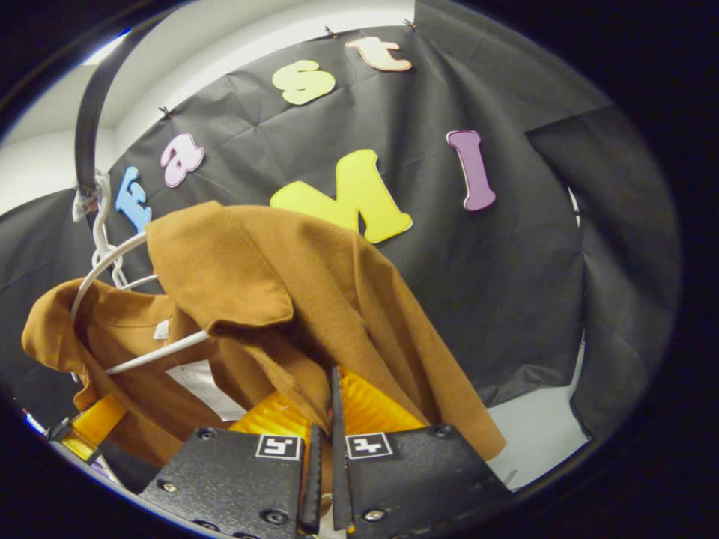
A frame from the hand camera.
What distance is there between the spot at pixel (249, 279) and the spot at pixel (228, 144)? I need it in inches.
30.2 inches.
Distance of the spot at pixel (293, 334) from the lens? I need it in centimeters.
13.2 centimeters.
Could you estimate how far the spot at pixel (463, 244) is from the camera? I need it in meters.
0.753 meters.
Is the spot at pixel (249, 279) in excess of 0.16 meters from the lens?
No.
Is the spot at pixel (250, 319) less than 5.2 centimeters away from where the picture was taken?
No.
